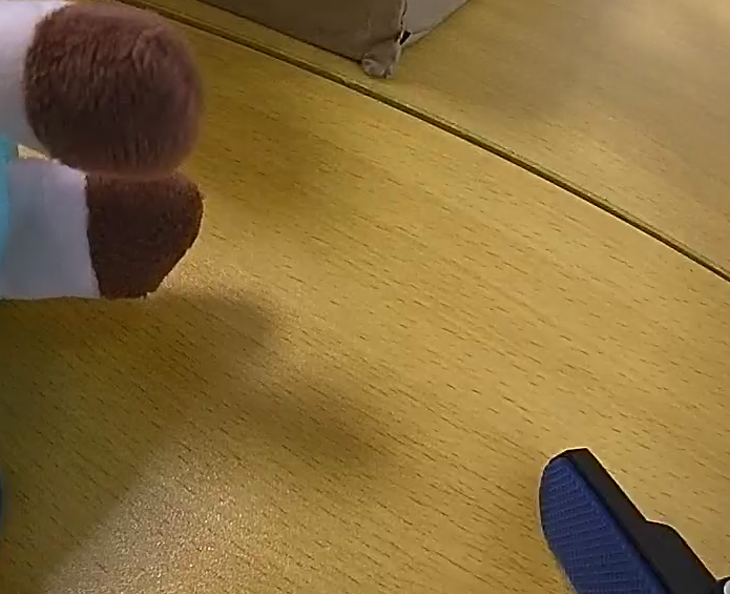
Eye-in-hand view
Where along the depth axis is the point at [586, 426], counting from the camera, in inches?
5.1 inches
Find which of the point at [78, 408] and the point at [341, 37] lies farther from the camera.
The point at [341, 37]
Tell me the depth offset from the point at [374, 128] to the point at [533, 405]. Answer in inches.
-1.6 inches
